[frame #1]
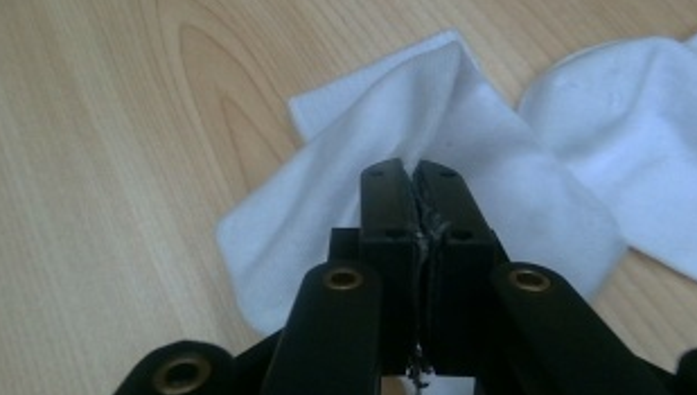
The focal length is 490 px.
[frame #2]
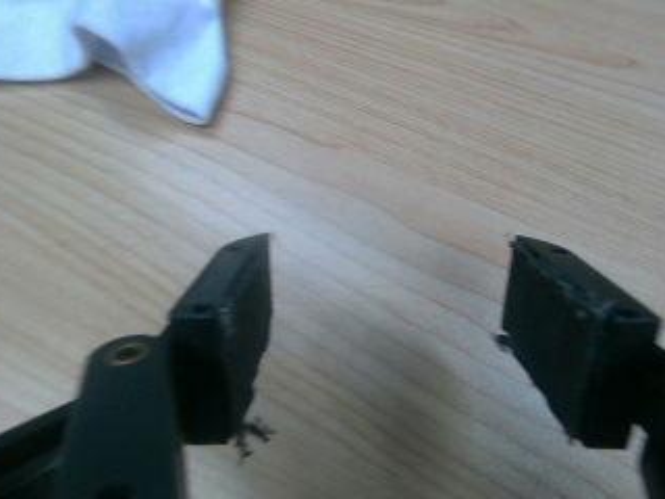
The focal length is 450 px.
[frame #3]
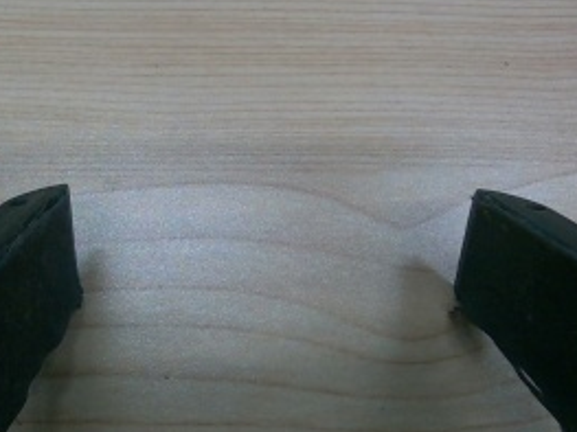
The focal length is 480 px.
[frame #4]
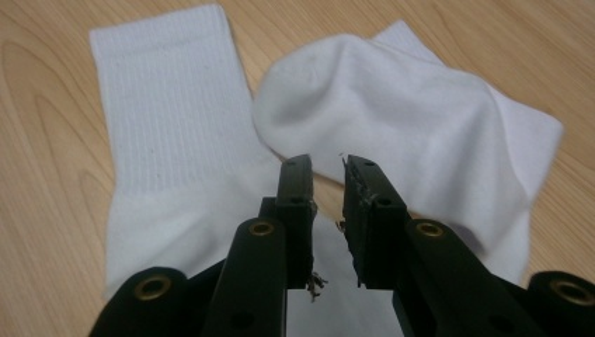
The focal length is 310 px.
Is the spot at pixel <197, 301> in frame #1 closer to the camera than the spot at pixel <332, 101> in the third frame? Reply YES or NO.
NO
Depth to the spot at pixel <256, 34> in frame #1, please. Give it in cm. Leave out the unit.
19
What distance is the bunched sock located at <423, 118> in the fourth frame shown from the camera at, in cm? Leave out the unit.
15
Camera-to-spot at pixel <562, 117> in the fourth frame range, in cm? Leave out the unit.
18
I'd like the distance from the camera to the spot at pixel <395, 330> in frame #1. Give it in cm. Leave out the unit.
8
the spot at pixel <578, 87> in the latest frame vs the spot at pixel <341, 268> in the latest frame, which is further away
spot at pixel <578, 87> in the latest frame
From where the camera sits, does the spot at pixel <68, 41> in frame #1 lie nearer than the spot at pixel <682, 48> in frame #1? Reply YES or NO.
NO
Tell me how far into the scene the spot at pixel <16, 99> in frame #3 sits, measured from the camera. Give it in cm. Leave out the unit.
12
